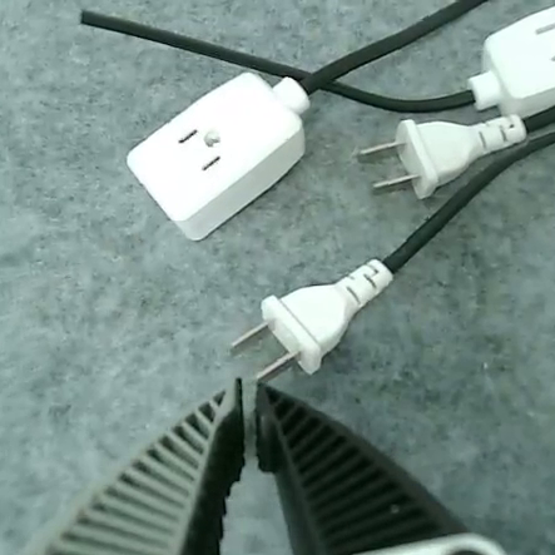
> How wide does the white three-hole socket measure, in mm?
Roughly 29 mm
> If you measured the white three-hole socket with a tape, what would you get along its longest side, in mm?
Roughly 50 mm
